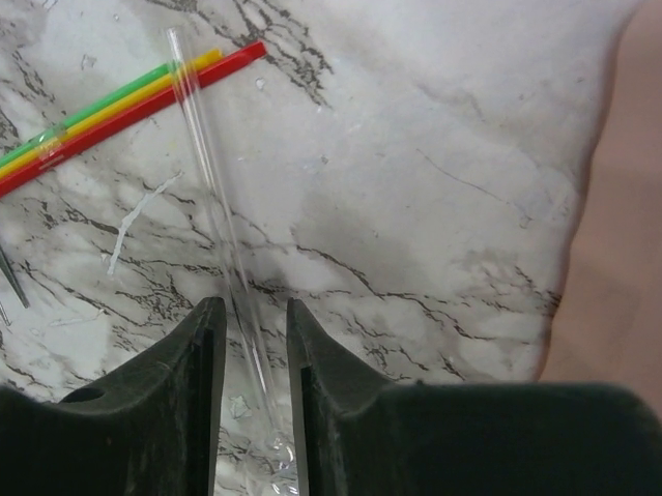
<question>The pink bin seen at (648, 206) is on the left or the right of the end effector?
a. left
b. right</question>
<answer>b</answer>
